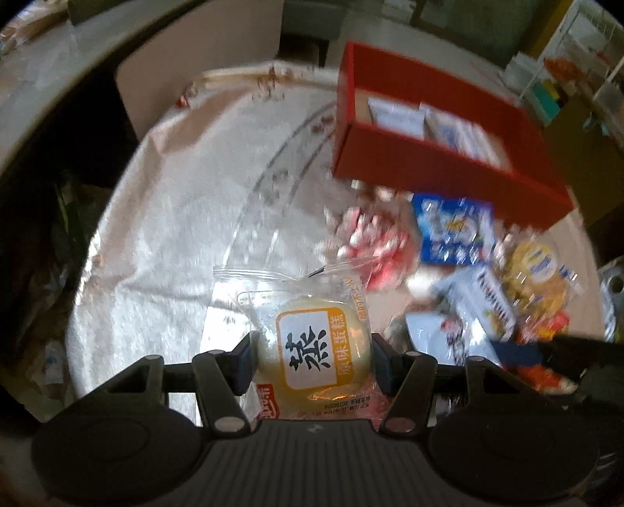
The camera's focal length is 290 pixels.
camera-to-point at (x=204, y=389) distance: 7.4 cm.
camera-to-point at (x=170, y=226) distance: 21.6 cm.
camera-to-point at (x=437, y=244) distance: 23.9 cm.
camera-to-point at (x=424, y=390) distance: 7.4 cm.
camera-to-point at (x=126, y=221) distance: 20.0 cm.
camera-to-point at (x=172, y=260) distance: 20.7 cm.
